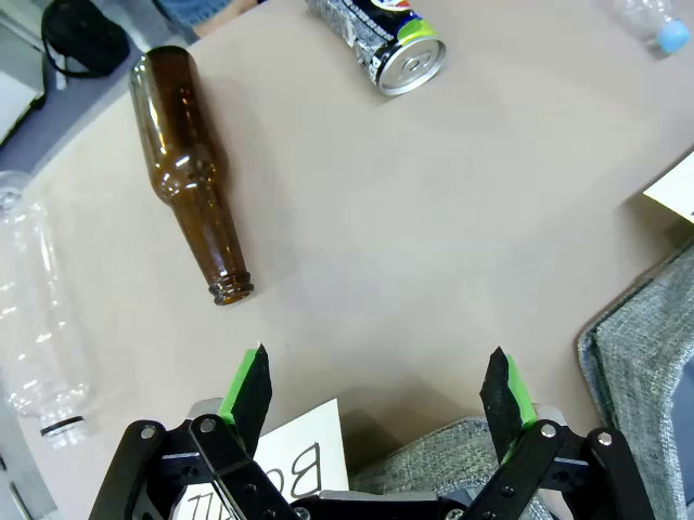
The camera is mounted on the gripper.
<question>From this vantage point, how far off is the point at (447, 99)? Report lengths in cm.</question>
<answer>24.4 cm</answer>
<question>So how far is the dark blue can @ (380, 37) from the point at (447, 99)? Report lengths in cm.</question>
<answer>6.4 cm</answer>
<question>Tell me the distance between the camera and the dark blue can @ (380, 37). Report lengths in cm.</question>
<answer>20.9 cm</answer>
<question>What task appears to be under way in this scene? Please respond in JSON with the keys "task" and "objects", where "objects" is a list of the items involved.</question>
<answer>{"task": "sorting drink containers into labelled bins", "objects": ["brown bottle", "drink can", "clear plastic bottles", "grey fabric bins"]}</answer>
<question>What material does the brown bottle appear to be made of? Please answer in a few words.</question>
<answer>Brown glass</answer>
<question>The point at (476, 340) — depth? Report lengths in cm.</question>
<answer>22.8 cm</answer>
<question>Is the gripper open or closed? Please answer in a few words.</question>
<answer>The gripper is open.</answer>
